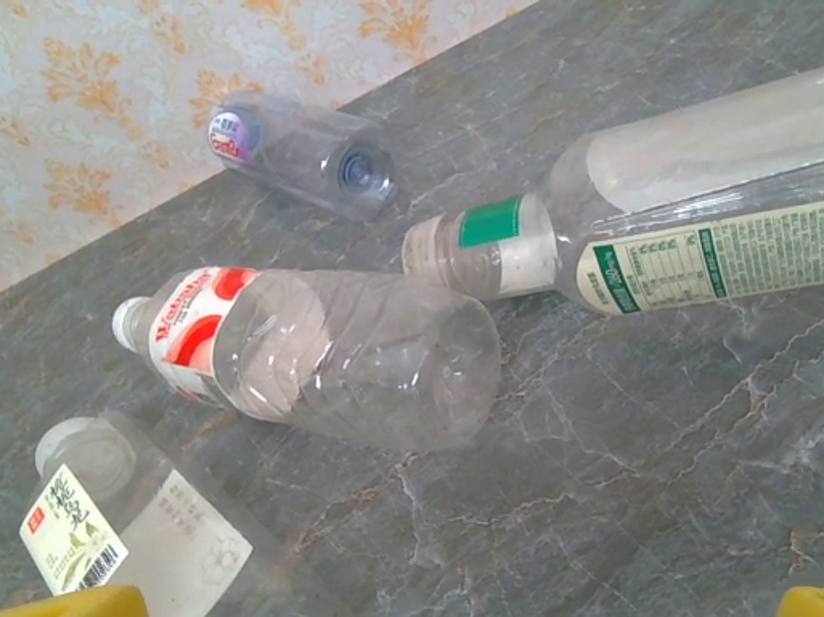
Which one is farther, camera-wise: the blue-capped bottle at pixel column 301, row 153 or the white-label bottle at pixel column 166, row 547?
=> the blue-capped bottle
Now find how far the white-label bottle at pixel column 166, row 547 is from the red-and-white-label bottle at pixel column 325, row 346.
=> 13.8 centimetres
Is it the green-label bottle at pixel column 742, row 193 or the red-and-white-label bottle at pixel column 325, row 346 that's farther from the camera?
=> the red-and-white-label bottle
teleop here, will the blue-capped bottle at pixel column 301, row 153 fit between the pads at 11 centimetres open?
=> yep
